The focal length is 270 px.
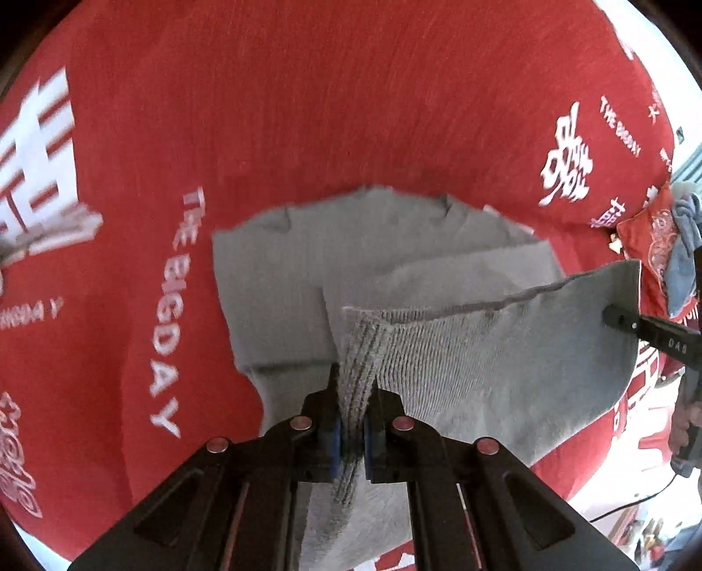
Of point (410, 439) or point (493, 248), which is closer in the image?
point (410, 439)

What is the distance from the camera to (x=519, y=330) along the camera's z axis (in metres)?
0.180

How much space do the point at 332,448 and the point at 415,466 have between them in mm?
27

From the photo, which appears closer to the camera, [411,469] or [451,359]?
[411,469]

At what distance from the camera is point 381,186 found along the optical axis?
0.326m

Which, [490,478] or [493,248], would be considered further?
[493,248]

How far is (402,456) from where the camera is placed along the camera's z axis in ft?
0.235

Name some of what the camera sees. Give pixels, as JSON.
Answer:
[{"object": "red cloth", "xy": [351, 101]}, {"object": "grey garment", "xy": [281, 281]}]

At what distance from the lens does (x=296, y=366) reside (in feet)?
0.746

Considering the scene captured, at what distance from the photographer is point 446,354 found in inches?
6.48

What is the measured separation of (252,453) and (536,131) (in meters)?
0.432

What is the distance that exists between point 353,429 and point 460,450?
4.2cm

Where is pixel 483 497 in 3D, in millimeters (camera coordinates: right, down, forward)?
(35, 54, 50)

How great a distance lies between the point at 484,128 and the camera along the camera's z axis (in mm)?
247

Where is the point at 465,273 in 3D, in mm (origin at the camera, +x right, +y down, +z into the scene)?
(130, -26, 290)

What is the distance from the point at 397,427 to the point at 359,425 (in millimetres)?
20

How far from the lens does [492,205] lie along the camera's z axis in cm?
37.3

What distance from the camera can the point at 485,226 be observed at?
344 millimetres
